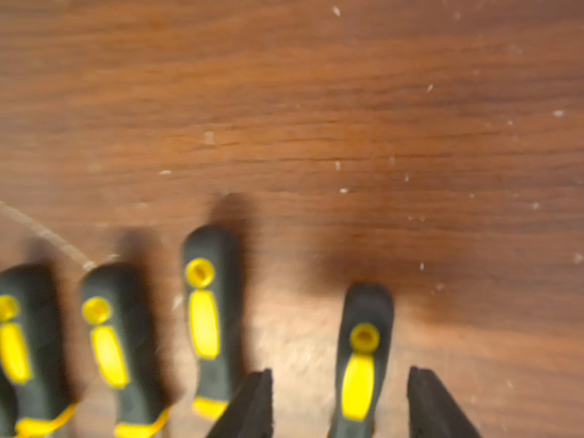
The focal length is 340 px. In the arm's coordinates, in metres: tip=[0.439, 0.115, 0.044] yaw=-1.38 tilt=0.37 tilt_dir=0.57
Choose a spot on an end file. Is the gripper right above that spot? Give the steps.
End file: pixel (357, 387)
Where the gripper would land: (343, 374)
Offset right in the image ~ 0.004 m
Offset up in the image ~ -0.004 m
Image right, in the arm's axes = (cos(yaw), sin(yaw)) = (cos(-1.38), sin(-1.38)) = (0.190, -0.982)
Image up, in the arm's axes = (-sin(yaw), cos(yaw)) = (0.982, 0.190)
Move = offset right * image right + offset up * image up = 0.004 * (0.190, -0.982) + (-0.004) * (0.982, 0.190) = (-0.003, -0.005) m
New position = tip + move = (0.439, 0.115) + (-0.003, -0.005) = (0.436, 0.110) m
Distance to move = sqrt((-0.003)**2 + (-0.005)**2) = 0.006 m
Lined up (within 0.02 m)? 0.006 < 0.02, so yes
